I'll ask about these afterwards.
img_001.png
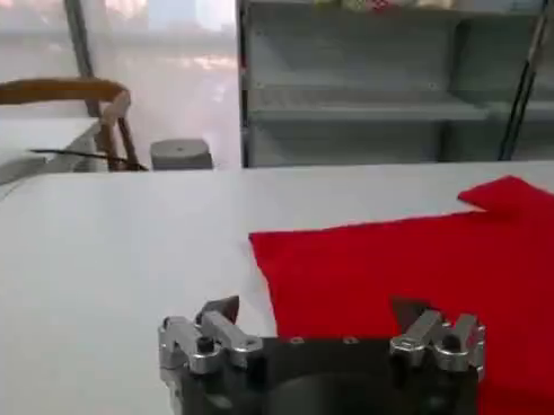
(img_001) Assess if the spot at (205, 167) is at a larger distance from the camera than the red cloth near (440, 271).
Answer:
Yes
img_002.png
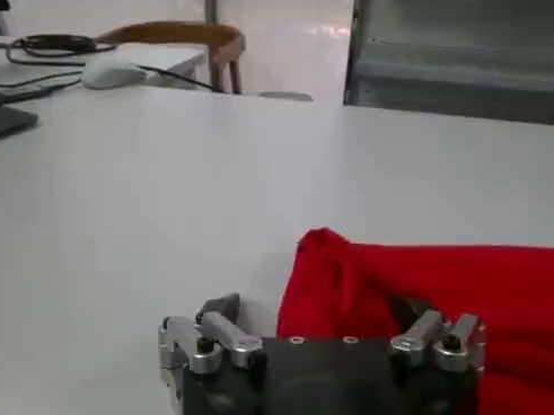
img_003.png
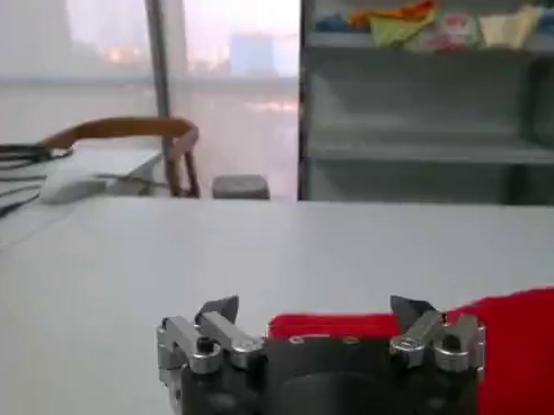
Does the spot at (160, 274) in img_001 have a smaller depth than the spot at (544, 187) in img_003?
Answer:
Yes
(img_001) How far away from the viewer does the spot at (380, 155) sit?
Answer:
Approx. 5.8 feet
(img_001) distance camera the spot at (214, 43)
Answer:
Approx. 5.6 feet
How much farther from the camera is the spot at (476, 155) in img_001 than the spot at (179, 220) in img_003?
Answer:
3.1 feet
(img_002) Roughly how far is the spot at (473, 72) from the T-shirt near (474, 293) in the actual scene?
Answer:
Approx. 3.7 feet
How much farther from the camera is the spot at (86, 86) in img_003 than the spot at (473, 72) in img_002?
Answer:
2.5 feet
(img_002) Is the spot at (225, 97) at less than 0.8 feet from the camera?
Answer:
No
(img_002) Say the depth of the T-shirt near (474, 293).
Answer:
Approx. 0.7 feet
